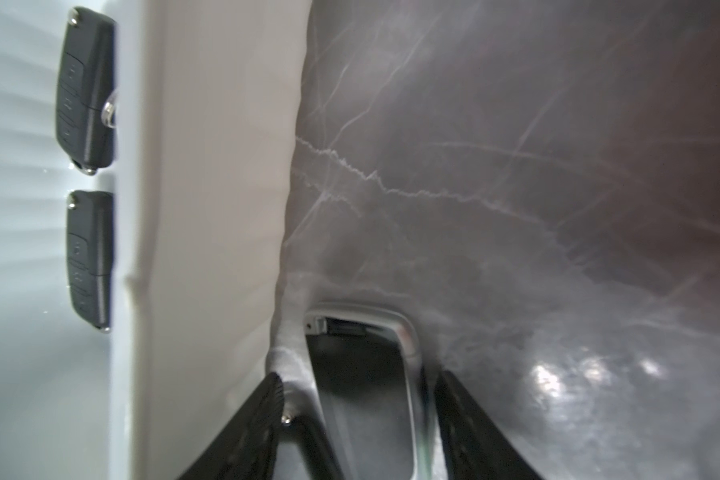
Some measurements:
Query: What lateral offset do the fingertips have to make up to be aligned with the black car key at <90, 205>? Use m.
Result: 0.125 m left
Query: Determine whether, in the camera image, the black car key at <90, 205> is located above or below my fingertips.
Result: above
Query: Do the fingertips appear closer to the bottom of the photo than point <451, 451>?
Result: no
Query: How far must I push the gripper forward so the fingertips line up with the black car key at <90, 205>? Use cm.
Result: 5.7 cm
